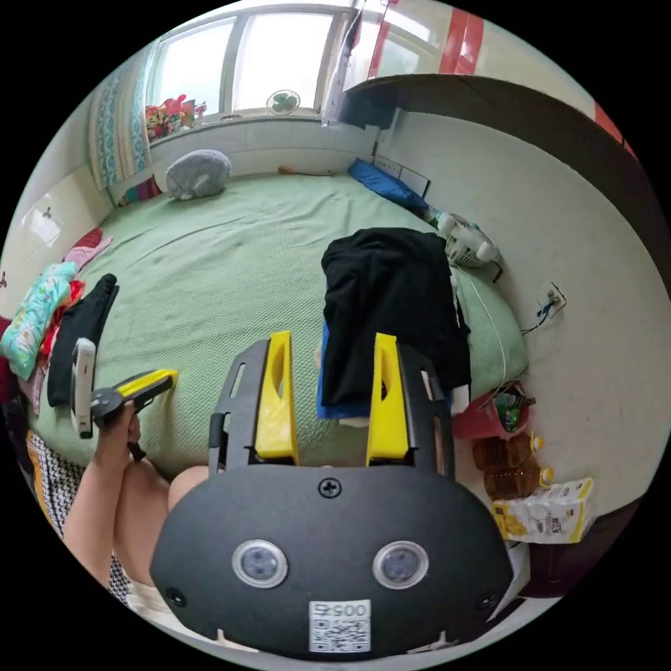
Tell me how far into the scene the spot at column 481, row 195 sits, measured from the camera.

Approximately 55.6 centimeters.

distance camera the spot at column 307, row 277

Approximately 42.9 centimeters.

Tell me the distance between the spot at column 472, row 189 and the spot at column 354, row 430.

Approximately 102.1 centimeters.

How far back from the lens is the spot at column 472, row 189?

Approximately 57.8 centimeters.

